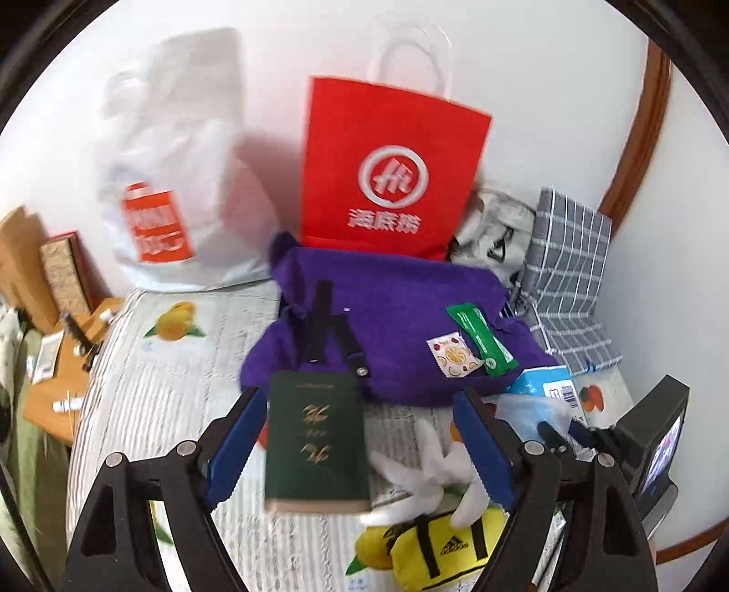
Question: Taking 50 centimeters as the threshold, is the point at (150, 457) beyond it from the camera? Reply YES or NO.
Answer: NO

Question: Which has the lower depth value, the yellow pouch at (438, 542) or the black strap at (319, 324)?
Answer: yellow pouch

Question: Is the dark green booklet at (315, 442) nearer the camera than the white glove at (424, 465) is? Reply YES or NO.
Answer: YES

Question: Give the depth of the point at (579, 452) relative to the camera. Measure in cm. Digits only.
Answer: 21

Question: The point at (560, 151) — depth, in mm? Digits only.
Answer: 392

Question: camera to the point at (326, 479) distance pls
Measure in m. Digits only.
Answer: 0.18

